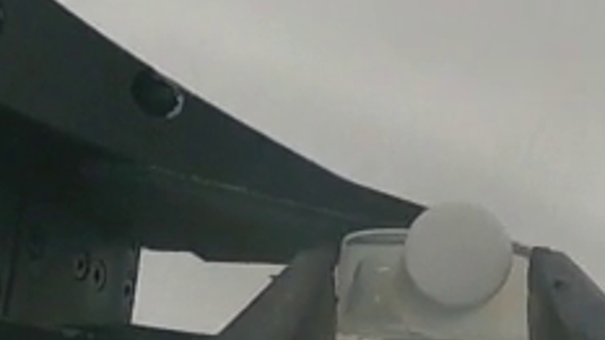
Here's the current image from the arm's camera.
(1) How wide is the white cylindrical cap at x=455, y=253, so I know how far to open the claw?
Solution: 1.8 centimetres.
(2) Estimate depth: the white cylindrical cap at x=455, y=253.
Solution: 17.0 centimetres.
